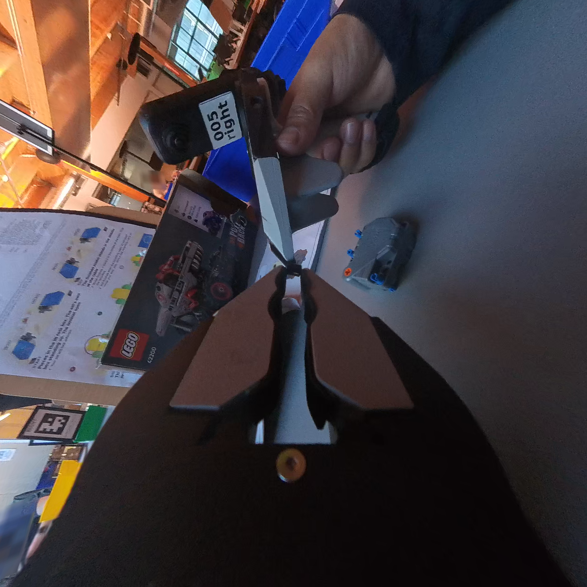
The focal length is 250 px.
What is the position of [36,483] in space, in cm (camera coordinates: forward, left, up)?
(428.0, 447.1, -329.7)

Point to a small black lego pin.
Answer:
(294,270)

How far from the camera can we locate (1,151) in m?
3.85

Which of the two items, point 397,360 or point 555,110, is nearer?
point 397,360

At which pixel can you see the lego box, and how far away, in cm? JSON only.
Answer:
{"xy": [184, 285], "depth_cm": 32.2}

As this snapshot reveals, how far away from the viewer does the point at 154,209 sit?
155.49 inches

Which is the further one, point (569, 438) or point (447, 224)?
point (447, 224)

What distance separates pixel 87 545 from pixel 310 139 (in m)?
0.20

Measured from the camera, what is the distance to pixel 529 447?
99mm

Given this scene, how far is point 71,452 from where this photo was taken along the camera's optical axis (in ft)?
15.11

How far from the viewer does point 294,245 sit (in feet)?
0.99

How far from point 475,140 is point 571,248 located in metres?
0.10

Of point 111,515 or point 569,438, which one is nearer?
point 111,515

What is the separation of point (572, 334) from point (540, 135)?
0.11 meters

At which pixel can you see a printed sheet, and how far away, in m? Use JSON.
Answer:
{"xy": [63, 285], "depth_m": 0.401}

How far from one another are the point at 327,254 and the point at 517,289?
0.505 feet

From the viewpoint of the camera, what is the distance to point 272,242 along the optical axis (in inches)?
6.09

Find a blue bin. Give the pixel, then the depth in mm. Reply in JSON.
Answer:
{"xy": [285, 47], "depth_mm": 293}

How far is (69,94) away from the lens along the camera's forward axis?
405.7cm

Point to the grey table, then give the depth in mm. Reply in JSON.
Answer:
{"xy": [492, 197], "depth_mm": 143}

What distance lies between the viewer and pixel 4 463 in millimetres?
4449

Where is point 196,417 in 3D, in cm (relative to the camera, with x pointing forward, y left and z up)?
(6.3, 2.5, -3.1)
